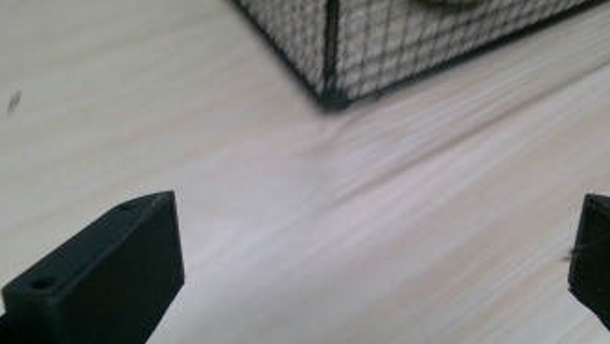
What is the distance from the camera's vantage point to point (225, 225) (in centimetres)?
20.1

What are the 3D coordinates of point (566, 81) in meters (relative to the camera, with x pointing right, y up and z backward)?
(0.177, 0.061, -0.257)

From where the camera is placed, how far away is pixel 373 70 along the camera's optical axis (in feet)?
0.868

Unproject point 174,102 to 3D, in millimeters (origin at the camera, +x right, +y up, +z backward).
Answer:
(-79, 43, -253)

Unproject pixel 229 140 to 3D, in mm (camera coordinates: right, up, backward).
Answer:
(-42, 18, -233)

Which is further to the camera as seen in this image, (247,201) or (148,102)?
(148,102)

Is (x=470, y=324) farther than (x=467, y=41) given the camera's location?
No

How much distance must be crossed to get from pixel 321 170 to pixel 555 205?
0.126 m

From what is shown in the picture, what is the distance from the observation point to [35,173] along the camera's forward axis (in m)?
0.223

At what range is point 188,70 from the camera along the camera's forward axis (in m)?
0.270

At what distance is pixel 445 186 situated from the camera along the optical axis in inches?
8.25

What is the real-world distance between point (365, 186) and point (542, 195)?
9.6cm

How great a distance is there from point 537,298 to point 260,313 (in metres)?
0.125

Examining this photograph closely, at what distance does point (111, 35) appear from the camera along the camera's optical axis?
11.56 inches

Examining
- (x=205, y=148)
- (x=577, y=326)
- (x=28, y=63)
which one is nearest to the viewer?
(x=577, y=326)

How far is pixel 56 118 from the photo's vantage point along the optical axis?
0.810 feet

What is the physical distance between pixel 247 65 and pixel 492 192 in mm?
173

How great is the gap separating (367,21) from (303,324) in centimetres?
21.3

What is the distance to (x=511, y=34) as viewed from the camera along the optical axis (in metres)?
0.278

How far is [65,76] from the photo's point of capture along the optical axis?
26.9 cm

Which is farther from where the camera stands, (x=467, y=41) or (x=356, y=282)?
(x=467, y=41)

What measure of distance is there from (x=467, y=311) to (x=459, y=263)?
2.3 cm

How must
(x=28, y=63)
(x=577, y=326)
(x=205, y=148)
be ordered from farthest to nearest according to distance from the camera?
(x=28, y=63) > (x=205, y=148) > (x=577, y=326)
